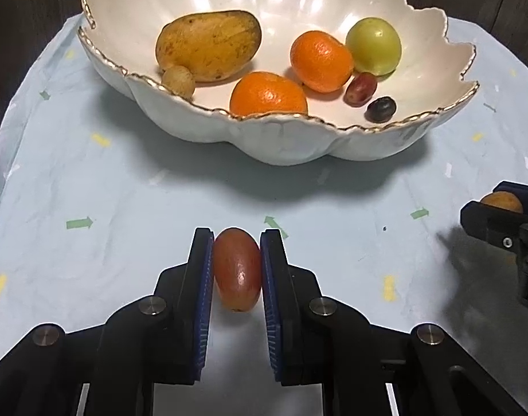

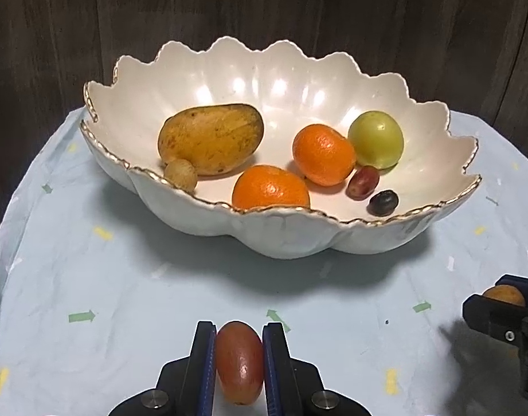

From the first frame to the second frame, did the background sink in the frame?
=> yes
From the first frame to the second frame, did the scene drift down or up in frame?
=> down
